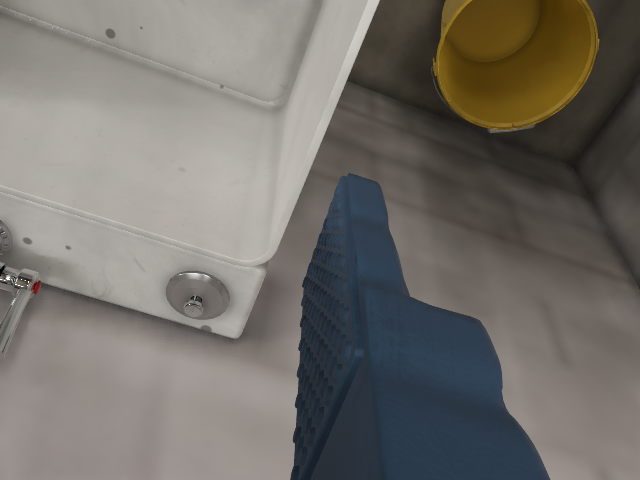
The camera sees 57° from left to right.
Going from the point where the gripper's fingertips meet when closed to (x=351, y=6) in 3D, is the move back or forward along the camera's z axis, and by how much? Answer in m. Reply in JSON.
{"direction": "forward", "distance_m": 0.362}

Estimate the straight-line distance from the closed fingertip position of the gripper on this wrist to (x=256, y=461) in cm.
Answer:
48.0

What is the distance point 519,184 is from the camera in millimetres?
1273

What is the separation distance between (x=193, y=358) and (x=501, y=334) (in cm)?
45.5

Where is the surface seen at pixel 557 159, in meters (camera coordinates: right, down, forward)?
(0.587, -0.199, 1.460)

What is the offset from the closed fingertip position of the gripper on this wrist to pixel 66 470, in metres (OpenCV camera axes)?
(-0.215, 0.198, 0.357)

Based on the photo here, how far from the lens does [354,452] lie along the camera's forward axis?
0.070 meters

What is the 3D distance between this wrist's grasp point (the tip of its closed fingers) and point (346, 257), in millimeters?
43

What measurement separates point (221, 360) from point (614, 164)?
104.6 centimetres

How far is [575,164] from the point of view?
4.775 feet

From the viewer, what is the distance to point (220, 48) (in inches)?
30.79

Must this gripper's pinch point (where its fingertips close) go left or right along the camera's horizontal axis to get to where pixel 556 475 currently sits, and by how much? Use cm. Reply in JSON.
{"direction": "right", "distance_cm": 27.6}

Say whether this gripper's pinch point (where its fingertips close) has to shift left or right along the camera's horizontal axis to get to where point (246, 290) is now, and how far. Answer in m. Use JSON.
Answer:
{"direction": "left", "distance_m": 0.077}

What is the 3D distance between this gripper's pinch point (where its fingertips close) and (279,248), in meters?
0.682

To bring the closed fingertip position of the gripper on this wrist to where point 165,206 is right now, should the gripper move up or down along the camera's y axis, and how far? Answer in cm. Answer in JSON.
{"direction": "up", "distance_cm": 3.2}

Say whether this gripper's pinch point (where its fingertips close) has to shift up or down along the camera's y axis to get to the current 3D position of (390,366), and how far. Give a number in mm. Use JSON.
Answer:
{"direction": "down", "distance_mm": 19}

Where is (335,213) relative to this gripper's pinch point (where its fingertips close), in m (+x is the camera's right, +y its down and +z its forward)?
(0.004, -0.003, -0.015)

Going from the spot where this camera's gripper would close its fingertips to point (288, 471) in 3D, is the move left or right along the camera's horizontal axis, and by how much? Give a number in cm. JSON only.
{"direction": "left", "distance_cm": 3.0}

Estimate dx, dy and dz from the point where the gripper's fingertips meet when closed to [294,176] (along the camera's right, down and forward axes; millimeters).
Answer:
(-24, -57, 409)

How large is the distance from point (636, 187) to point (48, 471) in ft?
3.827
